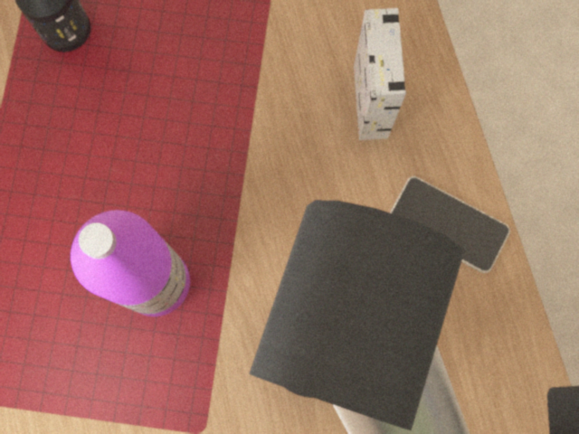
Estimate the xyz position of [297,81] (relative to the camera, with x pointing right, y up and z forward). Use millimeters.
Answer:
(10, 184, 1051)

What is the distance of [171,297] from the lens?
91.0 cm

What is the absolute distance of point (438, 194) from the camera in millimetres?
1010

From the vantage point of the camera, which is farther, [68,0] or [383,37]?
[68,0]

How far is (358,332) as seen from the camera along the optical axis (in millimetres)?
392

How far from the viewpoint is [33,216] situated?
101.4 centimetres

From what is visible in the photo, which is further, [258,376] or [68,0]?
[68,0]

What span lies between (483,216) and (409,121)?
16.0 cm

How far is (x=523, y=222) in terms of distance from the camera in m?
1.720

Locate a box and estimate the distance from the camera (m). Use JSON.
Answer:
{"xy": [379, 73], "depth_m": 0.875}

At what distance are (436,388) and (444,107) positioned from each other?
65.4cm

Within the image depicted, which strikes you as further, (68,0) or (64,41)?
(64,41)

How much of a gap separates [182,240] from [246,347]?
0.161 metres

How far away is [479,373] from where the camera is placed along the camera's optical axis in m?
0.971

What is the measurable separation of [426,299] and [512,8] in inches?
62.33

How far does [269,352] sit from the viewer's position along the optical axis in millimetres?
412

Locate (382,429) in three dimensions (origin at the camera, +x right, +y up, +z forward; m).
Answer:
(0.054, -0.123, 0.450)

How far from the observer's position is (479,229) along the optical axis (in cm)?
100.1
